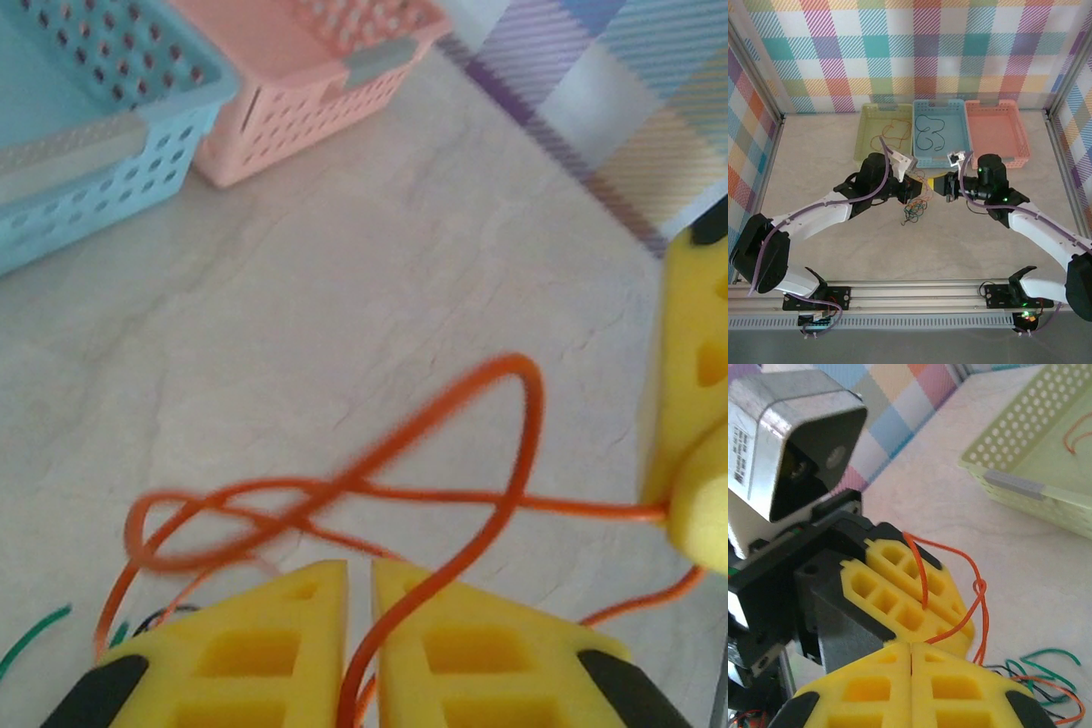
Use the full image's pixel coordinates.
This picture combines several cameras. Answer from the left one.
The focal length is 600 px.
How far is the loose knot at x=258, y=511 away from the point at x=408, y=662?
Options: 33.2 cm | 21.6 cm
21.6 cm

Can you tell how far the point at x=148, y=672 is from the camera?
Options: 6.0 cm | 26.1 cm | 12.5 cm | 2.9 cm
6.0 cm

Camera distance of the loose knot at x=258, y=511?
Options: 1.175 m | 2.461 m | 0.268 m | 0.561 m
0.268 m

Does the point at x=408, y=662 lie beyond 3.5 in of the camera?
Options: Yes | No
No

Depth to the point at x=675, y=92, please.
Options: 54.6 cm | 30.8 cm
54.6 cm

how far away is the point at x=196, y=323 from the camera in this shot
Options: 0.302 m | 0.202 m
0.302 m

